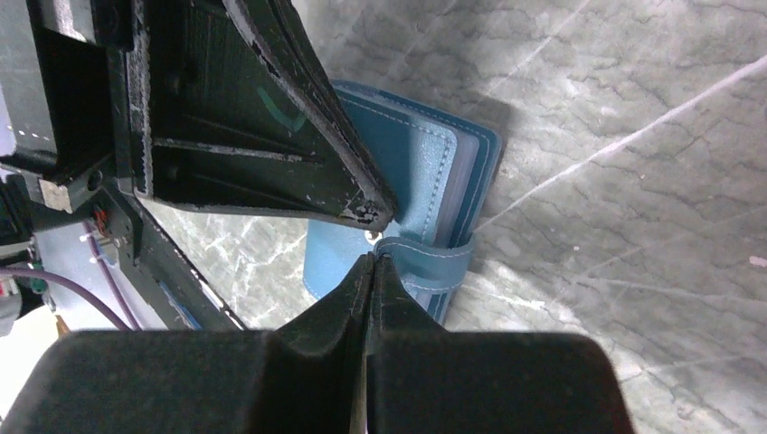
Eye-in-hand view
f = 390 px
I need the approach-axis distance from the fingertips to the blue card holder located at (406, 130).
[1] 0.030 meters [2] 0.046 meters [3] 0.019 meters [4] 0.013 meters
[1] 0.030 meters
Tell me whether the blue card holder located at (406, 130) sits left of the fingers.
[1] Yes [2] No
[2] No
